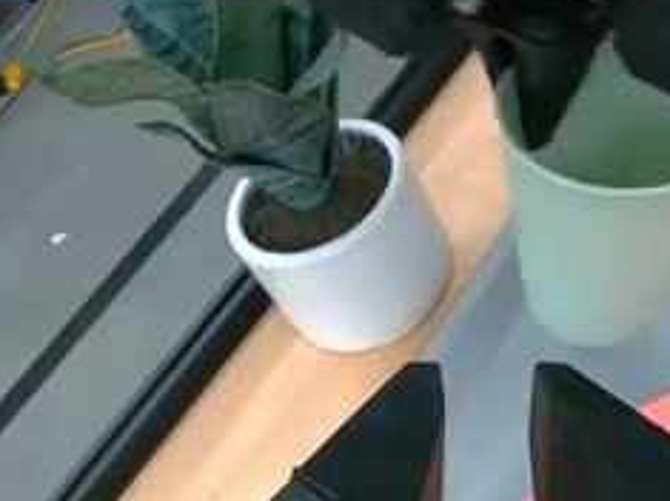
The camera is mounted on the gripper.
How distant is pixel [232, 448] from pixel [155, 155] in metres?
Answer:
Best guess: 1.892 m.
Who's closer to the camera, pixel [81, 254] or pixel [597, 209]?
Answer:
The closer one is pixel [597, 209].
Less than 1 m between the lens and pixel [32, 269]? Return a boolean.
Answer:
false
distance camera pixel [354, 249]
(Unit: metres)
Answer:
It's roughly 0.414 m from the lens.
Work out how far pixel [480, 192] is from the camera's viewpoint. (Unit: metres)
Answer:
Looks like 0.507 m.
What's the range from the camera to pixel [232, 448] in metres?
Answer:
Around 0.458 m.
